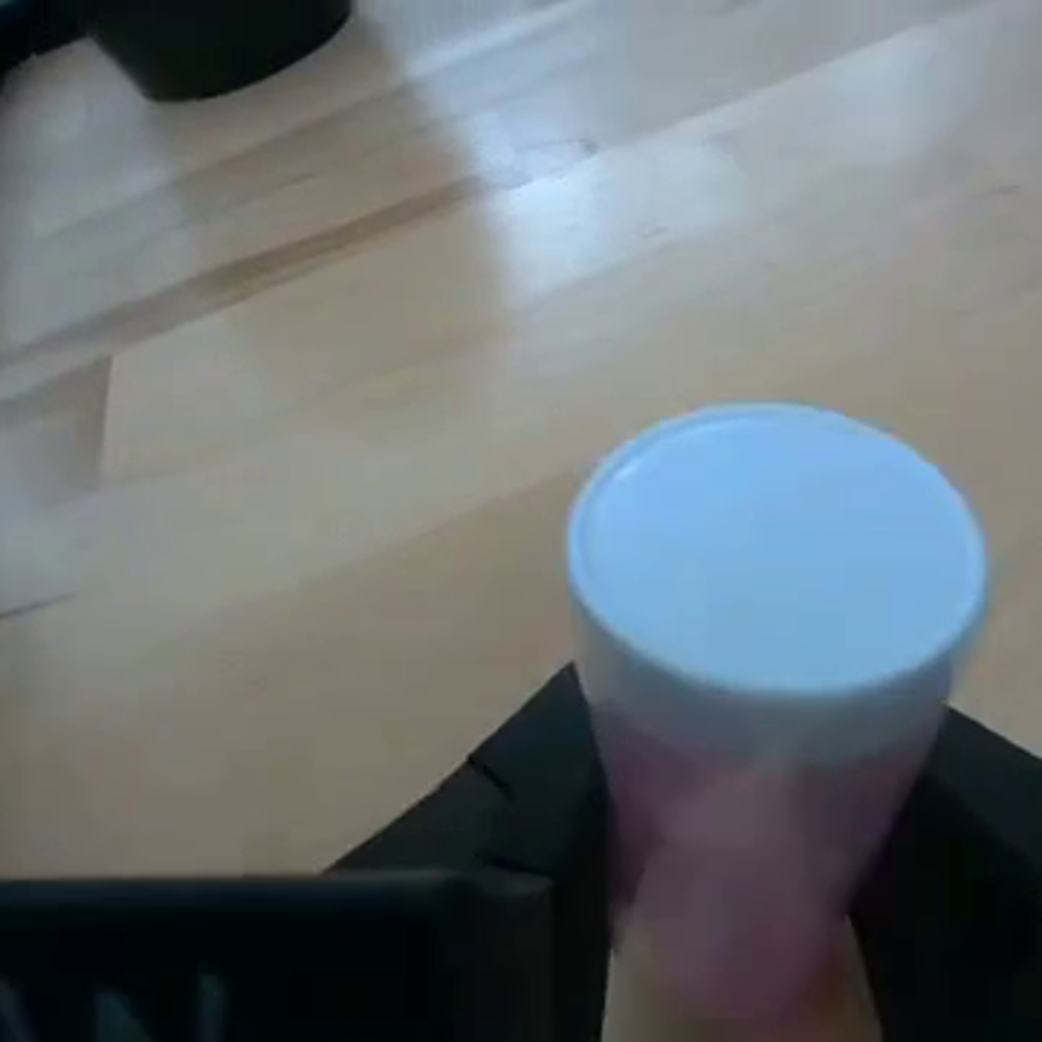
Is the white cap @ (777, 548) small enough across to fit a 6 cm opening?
yes
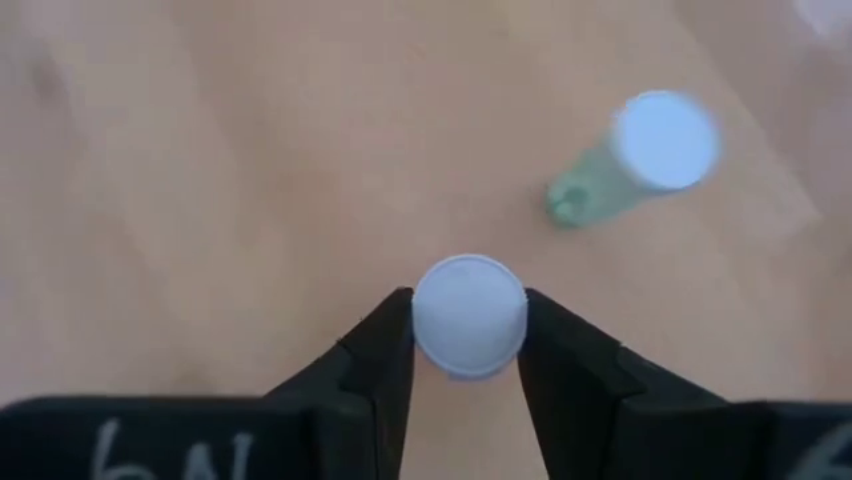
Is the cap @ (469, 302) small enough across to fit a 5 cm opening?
yes
